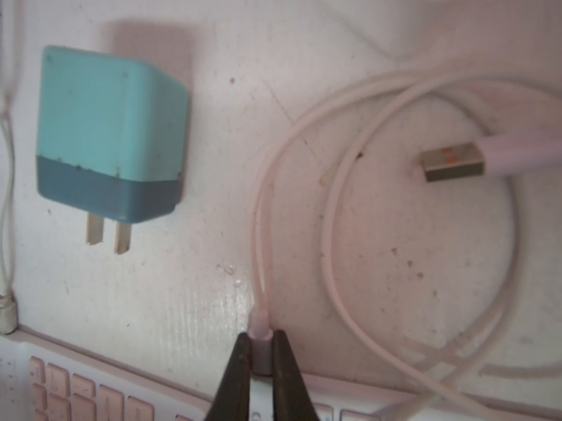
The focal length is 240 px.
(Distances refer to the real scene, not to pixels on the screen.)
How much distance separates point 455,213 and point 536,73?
0.133 feet

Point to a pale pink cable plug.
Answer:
(261, 353)

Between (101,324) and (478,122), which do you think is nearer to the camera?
(478,122)

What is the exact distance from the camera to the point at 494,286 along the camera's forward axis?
0.081 meters

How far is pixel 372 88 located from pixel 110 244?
0.122m

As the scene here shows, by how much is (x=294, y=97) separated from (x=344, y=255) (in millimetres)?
55

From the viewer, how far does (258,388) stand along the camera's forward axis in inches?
3.82

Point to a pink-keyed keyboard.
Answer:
(47, 387)

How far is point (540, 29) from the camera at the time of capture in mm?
69

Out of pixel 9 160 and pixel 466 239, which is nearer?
pixel 466 239

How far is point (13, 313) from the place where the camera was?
0.391 ft

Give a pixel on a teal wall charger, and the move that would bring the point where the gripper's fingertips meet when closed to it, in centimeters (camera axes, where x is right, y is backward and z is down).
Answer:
[110, 134], offset (-4.5, 2.8, -7.2)

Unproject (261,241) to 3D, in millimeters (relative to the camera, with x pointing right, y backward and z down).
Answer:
(-8, -91, 11)

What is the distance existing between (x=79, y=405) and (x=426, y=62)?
0.686 ft

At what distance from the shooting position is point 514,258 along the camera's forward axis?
0.079 meters

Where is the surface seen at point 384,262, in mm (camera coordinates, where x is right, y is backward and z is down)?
(36, -86, 17)

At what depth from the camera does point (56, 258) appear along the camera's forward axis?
0.361 feet

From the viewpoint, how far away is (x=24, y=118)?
10.0cm

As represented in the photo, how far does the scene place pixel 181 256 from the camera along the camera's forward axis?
98 millimetres

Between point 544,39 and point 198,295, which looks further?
point 198,295
